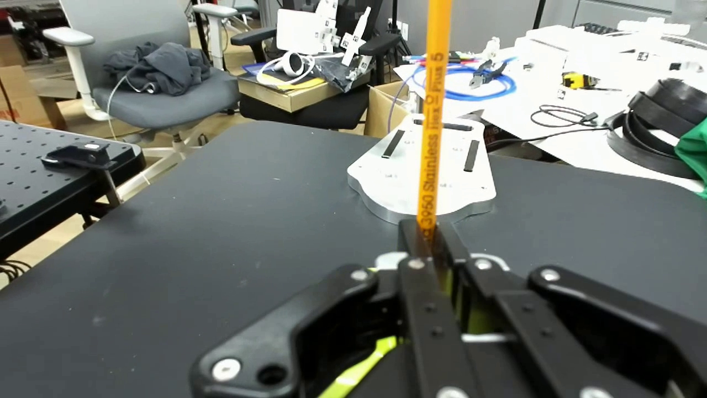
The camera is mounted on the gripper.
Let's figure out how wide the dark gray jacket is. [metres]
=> 0.177
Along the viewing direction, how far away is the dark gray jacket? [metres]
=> 1.531
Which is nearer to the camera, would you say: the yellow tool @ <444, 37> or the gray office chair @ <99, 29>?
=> yellow tool
